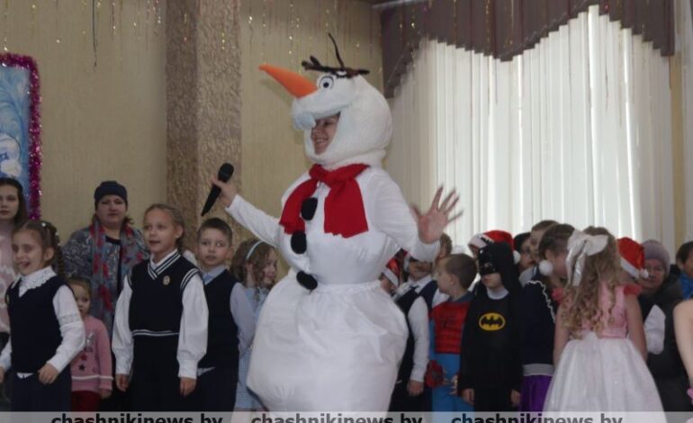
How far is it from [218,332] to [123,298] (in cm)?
45

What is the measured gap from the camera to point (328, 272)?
3744mm

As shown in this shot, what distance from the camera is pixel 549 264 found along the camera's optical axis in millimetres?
4945

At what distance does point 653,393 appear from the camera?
419 cm

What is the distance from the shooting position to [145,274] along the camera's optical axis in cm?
459

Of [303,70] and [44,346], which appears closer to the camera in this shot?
[44,346]

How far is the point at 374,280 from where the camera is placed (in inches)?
151

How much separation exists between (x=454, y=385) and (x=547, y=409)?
106 centimetres

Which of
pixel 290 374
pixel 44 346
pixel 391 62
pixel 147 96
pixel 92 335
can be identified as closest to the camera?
pixel 290 374

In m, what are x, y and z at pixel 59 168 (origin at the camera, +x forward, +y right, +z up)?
(6.88, -1.86, 0.28)

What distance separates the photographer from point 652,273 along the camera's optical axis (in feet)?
18.1

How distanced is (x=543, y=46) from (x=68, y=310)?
502 cm

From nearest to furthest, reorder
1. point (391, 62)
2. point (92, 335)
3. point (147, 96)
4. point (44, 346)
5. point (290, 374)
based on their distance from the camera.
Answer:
point (290, 374), point (44, 346), point (92, 335), point (147, 96), point (391, 62)

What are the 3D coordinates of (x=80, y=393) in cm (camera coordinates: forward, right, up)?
(516, -130, -89)

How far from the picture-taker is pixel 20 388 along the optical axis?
4398 mm

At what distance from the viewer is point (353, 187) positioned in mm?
3818

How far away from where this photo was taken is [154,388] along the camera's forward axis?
450 centimetres

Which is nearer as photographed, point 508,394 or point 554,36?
point 508,394

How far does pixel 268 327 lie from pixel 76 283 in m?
1.80

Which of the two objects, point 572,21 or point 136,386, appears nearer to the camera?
point 136,386

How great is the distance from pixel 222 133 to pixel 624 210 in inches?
118

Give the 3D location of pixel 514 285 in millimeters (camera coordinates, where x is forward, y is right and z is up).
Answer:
(5191, 824, -364)

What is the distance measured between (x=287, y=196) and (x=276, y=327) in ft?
1.78
